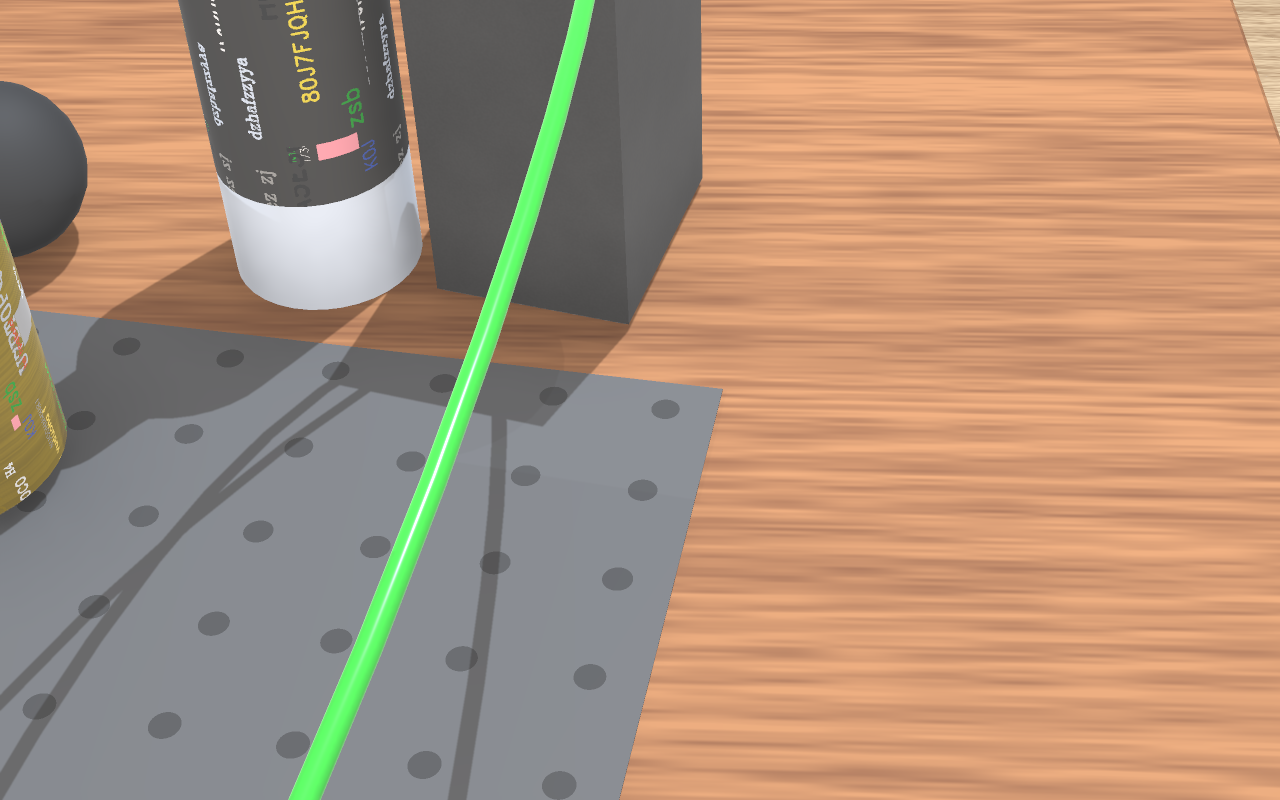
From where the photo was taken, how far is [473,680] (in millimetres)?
474

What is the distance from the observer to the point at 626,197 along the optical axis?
0.54 meters

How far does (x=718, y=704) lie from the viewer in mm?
467

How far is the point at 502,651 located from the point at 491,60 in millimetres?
165

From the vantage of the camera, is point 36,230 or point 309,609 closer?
point 309,609

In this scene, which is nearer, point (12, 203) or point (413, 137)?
point (12, 203)

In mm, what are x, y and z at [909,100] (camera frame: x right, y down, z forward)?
(96, -106, 662)

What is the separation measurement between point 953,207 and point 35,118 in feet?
0.96

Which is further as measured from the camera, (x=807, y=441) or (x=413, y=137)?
(x=413, y=137)

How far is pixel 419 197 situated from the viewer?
0.63 m

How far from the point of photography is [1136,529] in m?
0.51

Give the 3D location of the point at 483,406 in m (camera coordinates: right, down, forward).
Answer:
(-0.046, 0.002, 0.550)

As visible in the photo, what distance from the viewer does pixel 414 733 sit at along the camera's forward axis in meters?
0.46

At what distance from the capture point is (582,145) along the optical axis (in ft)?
1.75

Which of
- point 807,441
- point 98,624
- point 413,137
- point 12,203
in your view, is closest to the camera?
point 98,624

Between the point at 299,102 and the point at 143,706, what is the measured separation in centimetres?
17.6

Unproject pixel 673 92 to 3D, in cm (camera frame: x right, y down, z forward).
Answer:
(1.0, -9.4, 57.1)

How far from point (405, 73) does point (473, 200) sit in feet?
0.47

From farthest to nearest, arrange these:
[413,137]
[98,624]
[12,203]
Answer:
[413,137] → [12,203] → [98,624]

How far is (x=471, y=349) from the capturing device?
0.29 metres

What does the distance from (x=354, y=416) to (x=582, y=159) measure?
3.96 inches

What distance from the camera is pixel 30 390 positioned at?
508 millimetres

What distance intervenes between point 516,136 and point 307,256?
8.1 cm
